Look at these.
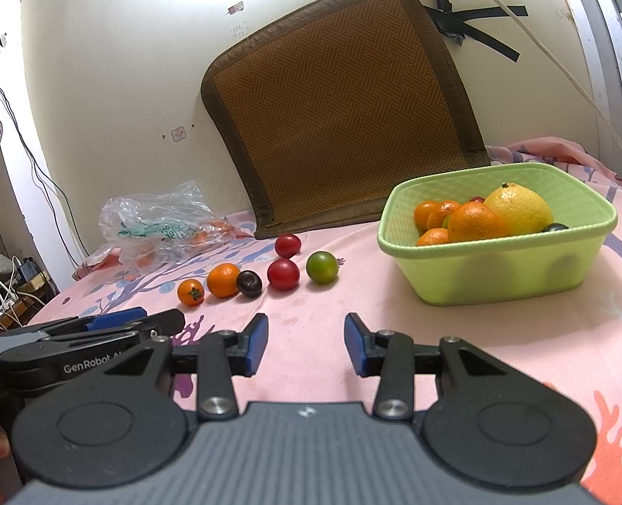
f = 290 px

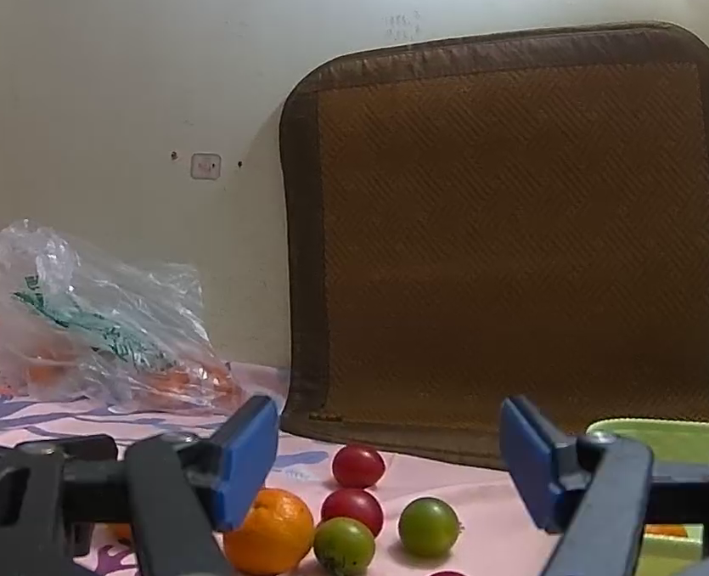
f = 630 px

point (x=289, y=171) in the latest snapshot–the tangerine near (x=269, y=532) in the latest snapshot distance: 369 millimetres
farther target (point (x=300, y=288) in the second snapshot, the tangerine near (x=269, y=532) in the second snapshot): point (x=300, y=288) in the second snapshot
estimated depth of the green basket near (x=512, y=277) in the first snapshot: 151 millimetres
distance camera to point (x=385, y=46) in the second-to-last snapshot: 343 millimetres
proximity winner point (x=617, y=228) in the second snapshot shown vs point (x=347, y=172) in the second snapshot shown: point (x=617, y=228) in the second snapshot shown
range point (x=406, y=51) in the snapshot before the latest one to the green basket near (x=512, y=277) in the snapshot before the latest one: 352 millimetres
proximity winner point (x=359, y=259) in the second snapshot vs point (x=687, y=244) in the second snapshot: point (x=687, y=244) in the second snapshot
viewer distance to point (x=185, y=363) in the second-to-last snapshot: 84 millimetres
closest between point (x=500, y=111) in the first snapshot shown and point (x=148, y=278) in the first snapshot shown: point (x=500, y=111) in the first snapshot shown
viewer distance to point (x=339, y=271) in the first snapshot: 283 millimetres
